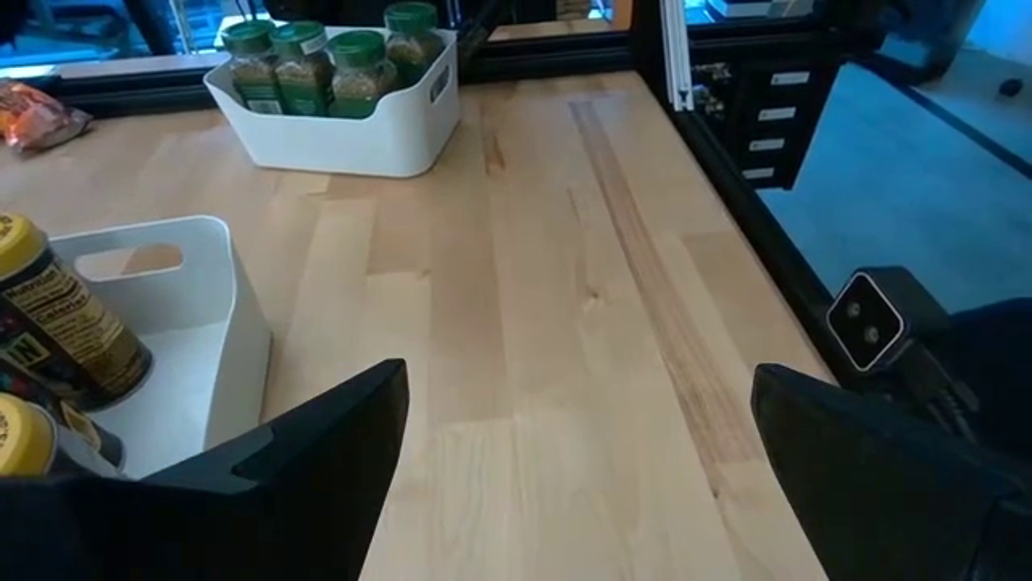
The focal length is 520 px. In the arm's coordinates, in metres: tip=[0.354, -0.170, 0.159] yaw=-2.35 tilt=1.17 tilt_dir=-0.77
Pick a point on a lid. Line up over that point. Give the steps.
Lid: at (26, 430)
Where the gripper would land: below the picture
Offset right in the picture ≈ -0.172 m
Offset up in the picture ≈ 0.025 m
Picture right, in the arm's axes = (cos(yaw), sin(yaw)) = (cos(-2.35), sin(-2.35)) = (-0.703, -0.711)
Picture up, in the arm's axes = (-sin(yaw), cos(yaw)) = (0.711, -0.703)
Move = offset right × picture right + offset up × picture up = -0.172 × (-0.703, -0.711) + 0.025 × (0.711, -0.703) = (0.139, 0.105) m
Target = tip + move = (0.354, -0.170) + (0.139, 0.105) = (0.493, -0.065) m
Distance to move = √(0.139² + 0.105²) = 0.174 m
Lined up before moving (within 0.02 m)? 0.174 ≥ 0.02, so no
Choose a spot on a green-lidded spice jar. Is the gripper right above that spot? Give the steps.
Green-lidded spice jar: at (366, 73)
Where the gripper would land: below the picture
Offset right in the picture ≈ -0.134 m
Offset up in the picture ≈ 0.349 m
Picture right, in the arm's axes = (cos(yaw), sin(yaw)) = (cos(-2.35), sin(-2.35)) = (-0.703, -0.711)
Picture up, in the arm's axes = (-sin(yaw), cos(yaw)) = (0.711, -0.703)
Move = offset right × picture right + offset up × picture up = -0.134 × (-0.703, -0.711) + 0.349 × (0.711, -0.703) = (0.342, -0.150) m
Target = tip + move = (0.354, -0.170) + (0.342, -0.150) = (0.696, -0.320) m
Distance to move = √(0.342² + (-0.150)²) = 0.373 m
Lined up (within 0.02 m)? 0.373 ≥ 0.02, so no
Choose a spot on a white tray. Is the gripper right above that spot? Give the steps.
White tray: at (187, 305)
Where the gripper would land: below the picture
Offset right in the picture ≈ -0.228 m
Offset up in the picture ≈ 0.171 m
Picture right, in the arm's axes = (cos(yaw), sin(yaw)) = (cos(-2.35), sin(-2.35)) = (-0.703, -0.711)
Picture up, in the arm's axes = (-sin(yaw), cos(yaw)) = (0.711, -0.703)
Move = offset right × picture right + offset up × picture up = -0.228 × (-0.703, -0.711) + 0.171 × (0.711, -0.703) = (0.282, 0.042) m
Target = tip + move = (0.354, -0.170) + (0.282, 0.042) = (0.636, -0.128) m
Distance to move = √(0.282² + 0.042²) = 0.285 m
Lined up (within 0.02 m)? 0.285 ≥ 0.02, so no
